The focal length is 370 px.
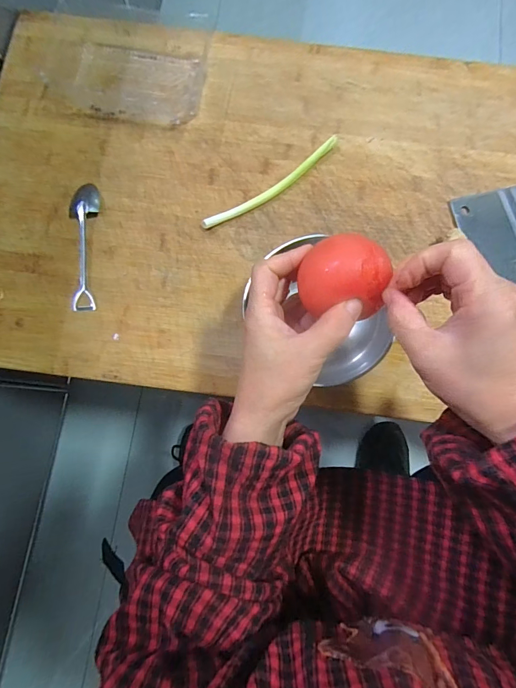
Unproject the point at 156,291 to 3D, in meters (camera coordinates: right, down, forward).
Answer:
(-0.114, -0.059, 0.409)

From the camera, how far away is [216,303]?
404mm

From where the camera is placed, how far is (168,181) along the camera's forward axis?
1.418 ft

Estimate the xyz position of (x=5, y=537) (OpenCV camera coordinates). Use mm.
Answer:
(-431, 330, 625)

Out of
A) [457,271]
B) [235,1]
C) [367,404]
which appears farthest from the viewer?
[235,1]

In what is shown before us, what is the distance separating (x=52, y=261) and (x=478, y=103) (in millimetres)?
551

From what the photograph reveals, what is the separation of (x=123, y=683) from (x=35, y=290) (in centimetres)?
36.4

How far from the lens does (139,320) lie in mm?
402

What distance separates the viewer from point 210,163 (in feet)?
1.436

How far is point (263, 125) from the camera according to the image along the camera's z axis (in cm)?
44.7

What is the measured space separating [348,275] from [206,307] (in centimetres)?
20.1

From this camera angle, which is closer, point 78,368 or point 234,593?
point 234,593

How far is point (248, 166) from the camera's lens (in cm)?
43.7

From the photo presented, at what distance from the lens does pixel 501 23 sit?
105.6 centimetres

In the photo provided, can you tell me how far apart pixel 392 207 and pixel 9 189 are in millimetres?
447

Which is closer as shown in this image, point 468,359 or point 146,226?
point 468,359

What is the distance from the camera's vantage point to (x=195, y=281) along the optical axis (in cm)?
41.1

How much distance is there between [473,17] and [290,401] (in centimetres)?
137.0

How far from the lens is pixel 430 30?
1.062 metres

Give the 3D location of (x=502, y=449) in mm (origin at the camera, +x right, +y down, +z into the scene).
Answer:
(135, 58, 202)

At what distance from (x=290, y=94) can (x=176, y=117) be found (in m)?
0.146

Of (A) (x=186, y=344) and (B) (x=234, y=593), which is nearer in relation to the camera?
(B) (x=234, y=593)

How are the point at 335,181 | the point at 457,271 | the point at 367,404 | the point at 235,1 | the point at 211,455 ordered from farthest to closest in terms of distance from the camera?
the point at 235,1, the point at 335,181, the point at 367,404, the point at 211,455, the point at 457,271
